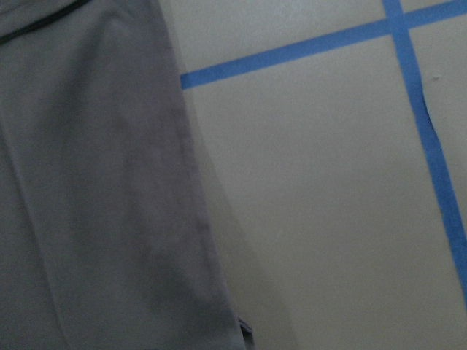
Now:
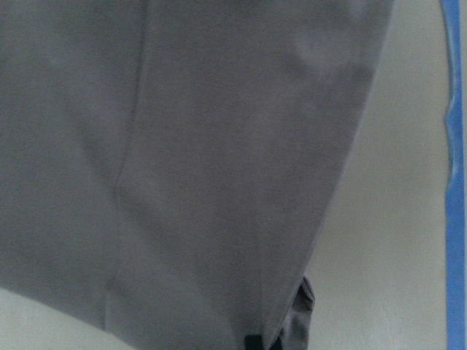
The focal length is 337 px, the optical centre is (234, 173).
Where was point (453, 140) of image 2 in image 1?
out of view
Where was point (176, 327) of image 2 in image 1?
out of view
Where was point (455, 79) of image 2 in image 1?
out of view
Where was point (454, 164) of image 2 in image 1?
out of view
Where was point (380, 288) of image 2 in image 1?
out of view
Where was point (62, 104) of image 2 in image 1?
out of view
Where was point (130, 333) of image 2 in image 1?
out of view
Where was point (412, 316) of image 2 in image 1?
out of view
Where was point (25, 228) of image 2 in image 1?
out of view
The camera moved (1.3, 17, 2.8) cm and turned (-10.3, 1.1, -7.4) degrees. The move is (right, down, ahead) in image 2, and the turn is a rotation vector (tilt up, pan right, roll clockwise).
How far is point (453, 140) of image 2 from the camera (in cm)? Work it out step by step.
Match in image 1: out of view, so can't triangulate
Depth ~ 17.6 cm
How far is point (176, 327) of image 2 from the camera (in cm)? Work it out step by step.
Match in image 1: out of view, so can't triangulate
Depth ~ 18.0 cm
